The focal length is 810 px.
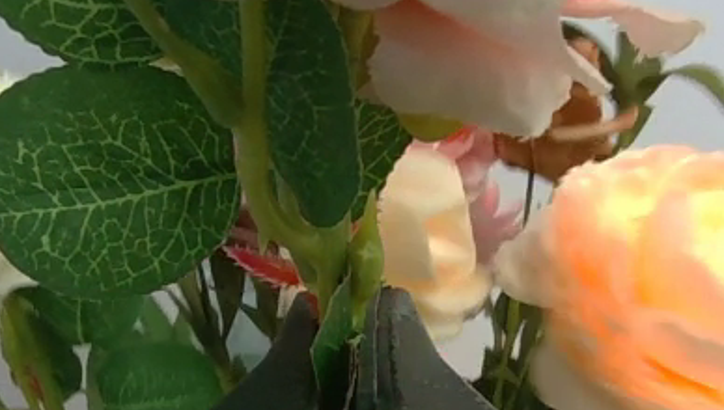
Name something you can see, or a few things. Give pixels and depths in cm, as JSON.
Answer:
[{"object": "green stem", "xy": [250, 92], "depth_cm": 9.7}]

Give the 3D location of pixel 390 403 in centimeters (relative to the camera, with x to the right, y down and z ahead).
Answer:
(0.3, 2.3, 9.2)

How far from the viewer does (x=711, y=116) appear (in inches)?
21.97

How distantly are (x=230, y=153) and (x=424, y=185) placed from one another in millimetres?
79

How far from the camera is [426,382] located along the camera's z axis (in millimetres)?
98

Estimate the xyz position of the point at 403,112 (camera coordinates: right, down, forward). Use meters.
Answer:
(0.005, -0.011, 0.097)

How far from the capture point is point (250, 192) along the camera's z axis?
107 millimetres

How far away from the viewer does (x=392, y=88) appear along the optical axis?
0.10 metres

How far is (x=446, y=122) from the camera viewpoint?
0.335 feet

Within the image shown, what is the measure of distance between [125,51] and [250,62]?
2.0cm

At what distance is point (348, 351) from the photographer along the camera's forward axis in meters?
0.12

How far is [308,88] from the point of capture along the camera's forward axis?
3.75 inches

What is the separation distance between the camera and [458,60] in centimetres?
9.0

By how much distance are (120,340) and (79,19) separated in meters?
0.11

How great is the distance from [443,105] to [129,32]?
0.134 ft
